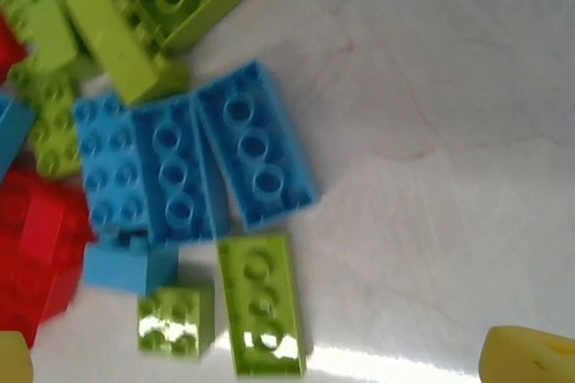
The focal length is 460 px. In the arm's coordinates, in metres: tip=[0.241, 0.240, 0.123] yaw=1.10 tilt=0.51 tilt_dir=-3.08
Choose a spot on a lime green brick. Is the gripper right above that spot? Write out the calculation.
Lime green brick: pixel (263, 301)
Going straight down, the gripper lands at: (323, 253)
Error right in the picture ≈ -0.026 m
Error up in the picture ≈ -0.021 m
Picture right, in the arm's axes = (cos(yaw), sin(yaw)) = (cos(1.10), sin(1.10)) = (0.454, 0.891)
Picture up, in the arm's axes = (-sin(yaw), cos(yaw)) = (-0.891, 0.454)
Move = error right × picture right + error up × picture up = -0.026 × (0.454, 0.891) + (-0.021) × (-0.891, 0.454) = (0.007, -0.033) m
New position = tip + move = (0.241, 0.240) + (0.007, -0.033) = (0.248, 0.207) m
Distance to move = √(0.007² + (-0.033)²) = 0.034 m
Lined up (within 0.02 m)? 0.034 ≥ 0.02, so no
